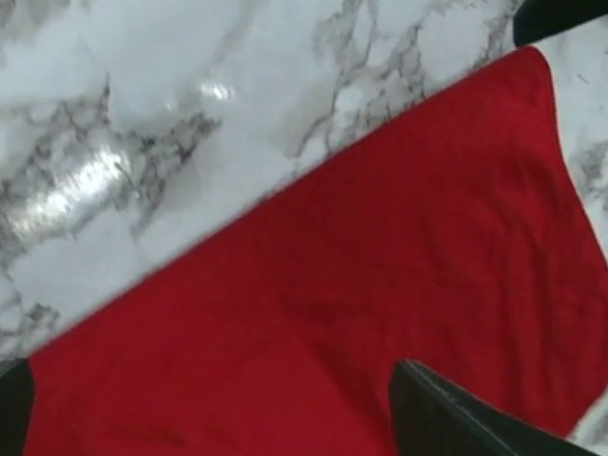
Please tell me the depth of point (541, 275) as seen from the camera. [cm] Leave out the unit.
43.7

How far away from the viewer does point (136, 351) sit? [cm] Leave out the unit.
28.7

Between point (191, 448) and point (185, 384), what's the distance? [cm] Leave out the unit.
3.0

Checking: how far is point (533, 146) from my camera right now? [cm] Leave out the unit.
44.6

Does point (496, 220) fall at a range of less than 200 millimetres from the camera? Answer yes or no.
no

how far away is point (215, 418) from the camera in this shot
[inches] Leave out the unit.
11.9

